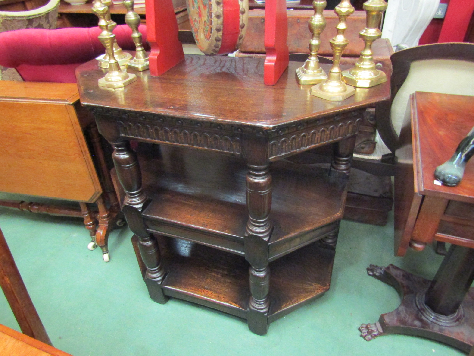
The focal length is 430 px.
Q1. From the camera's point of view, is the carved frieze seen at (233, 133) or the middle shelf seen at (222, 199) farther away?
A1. the middle shelf

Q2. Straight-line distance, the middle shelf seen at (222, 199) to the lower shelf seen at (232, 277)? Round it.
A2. ~0.4 m

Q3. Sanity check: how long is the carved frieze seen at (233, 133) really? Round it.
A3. ~0.7 m

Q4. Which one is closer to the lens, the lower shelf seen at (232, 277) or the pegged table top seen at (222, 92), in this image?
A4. the pegged table top

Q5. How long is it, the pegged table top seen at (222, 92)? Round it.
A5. ~0.9 m

